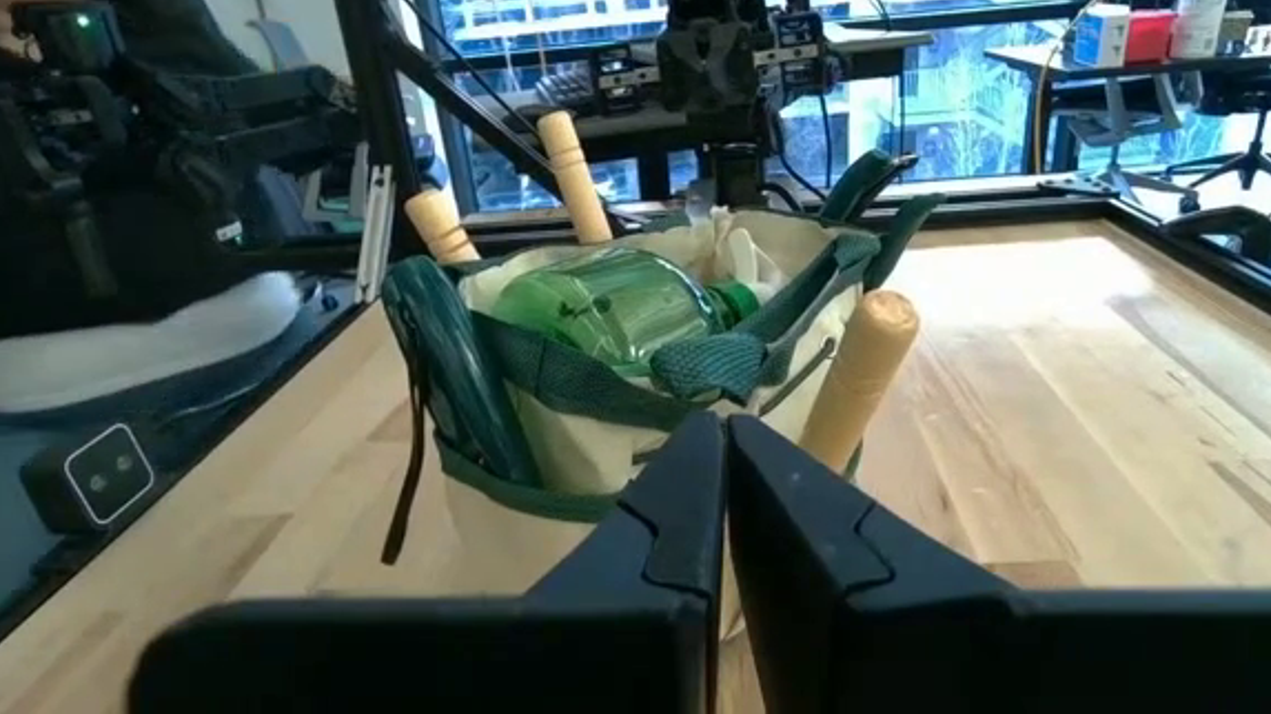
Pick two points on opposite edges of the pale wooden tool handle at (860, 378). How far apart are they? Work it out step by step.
Actual size ≈ 1.5 cm
Opposite edges: (832, 364), (883, 390)
Size in pixels = sqrt((883 - 832)^2 + (390 - 364)^2) = 57 px
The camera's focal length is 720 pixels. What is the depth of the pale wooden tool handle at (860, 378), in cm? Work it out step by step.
Distance from the camera = focal length * actual size / size in pixels = 720 * 1.5 / 57 = 18.9 cm
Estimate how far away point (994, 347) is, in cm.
49.8
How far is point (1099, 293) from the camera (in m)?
0.560
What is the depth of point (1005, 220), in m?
0.730
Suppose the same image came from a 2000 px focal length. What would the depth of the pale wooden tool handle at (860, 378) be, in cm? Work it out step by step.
Distance from the camera = focal length * actual size / size in pixels = 2000 * 1.5 / 57 = 52.6 cm
